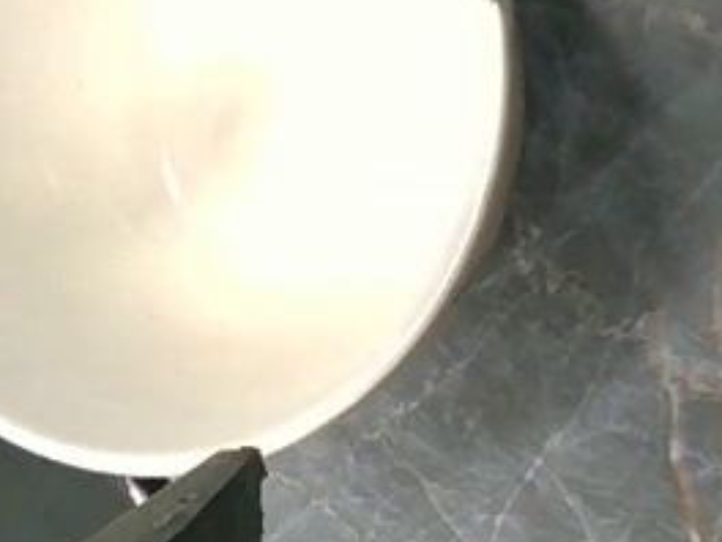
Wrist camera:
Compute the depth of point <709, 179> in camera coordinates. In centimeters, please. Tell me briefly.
The range from the camera to point <709, 179> is 21.3 cm.
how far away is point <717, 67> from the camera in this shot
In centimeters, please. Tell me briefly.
Measured from the camera, point <717, 67> is 21.3 cm away.
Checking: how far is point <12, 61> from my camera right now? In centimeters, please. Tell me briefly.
Judging by eye, point <12, 61> is 22.0 cm from the camera.
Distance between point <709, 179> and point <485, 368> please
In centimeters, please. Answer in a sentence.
The segment joining point <709, 179> and point <485, 368> has a length of 5.6 cm.
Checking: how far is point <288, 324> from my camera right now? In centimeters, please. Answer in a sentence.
In this image, the depth of point <288, 324> is roughly 22.3 cm.
